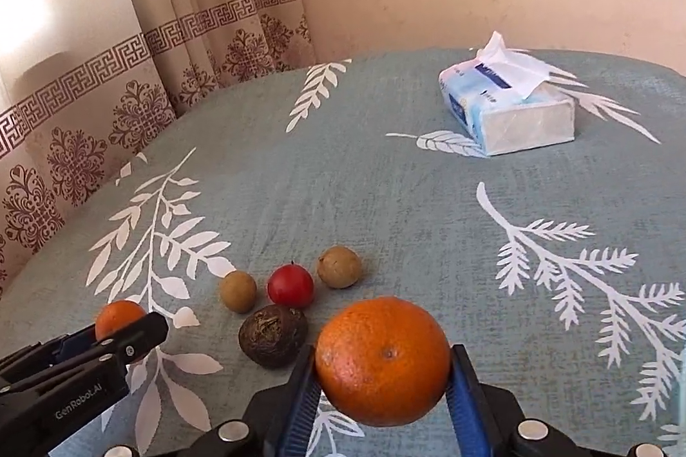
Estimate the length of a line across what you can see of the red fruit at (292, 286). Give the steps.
True size ≈ 3.0 cm
Endpoints: (266, 286), (314, 286)
Size in pixels = 314 - 266 = 48 px
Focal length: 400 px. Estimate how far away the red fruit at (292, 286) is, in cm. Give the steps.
Distance from the camera = focal length · true size / size in pixels = 400 · 3.0 / 48 = 25.0 cm
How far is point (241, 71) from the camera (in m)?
0.766
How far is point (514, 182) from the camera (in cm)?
29.1
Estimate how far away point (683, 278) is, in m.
0.197
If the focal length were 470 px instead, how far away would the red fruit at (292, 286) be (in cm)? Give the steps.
Distance from the camera = focal length · true size / size in pixels = 470 · 3.0 / 48 = 29.4 cm
